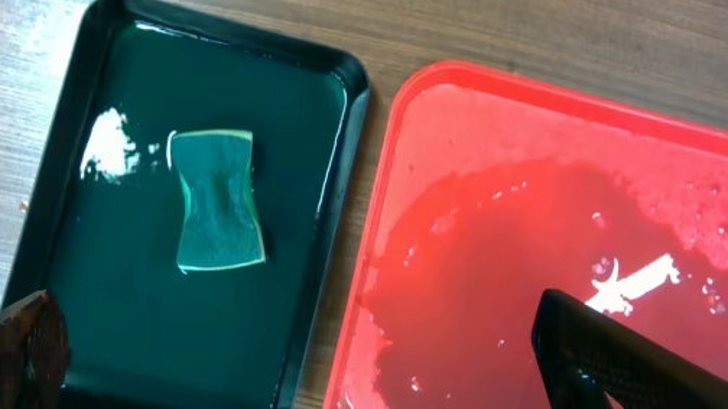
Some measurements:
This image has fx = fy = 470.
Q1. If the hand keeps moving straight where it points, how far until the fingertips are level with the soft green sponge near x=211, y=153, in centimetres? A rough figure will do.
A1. Roughly 19 cm.

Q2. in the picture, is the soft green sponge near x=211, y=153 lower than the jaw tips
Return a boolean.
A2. False.

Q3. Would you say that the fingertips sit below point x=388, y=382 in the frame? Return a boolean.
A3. False.

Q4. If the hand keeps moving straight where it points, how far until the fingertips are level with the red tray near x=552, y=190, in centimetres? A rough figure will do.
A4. Roughly 23 cm.

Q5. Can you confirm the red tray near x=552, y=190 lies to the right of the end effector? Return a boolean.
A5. True

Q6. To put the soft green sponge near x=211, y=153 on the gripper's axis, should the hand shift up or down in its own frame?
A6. Go down.

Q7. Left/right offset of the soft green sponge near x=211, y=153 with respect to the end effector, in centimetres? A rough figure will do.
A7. From here, 6 cm to the left.

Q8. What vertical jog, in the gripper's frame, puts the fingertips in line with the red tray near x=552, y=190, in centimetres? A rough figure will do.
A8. Move 11 cm down.

